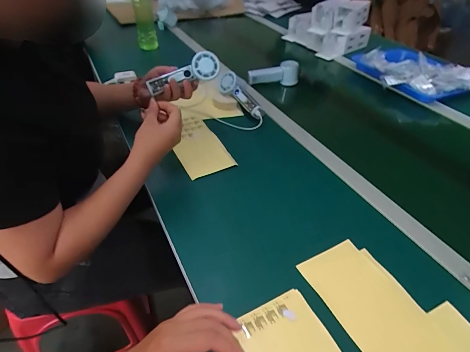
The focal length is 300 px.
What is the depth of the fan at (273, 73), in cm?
91.1
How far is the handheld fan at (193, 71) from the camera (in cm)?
62.0
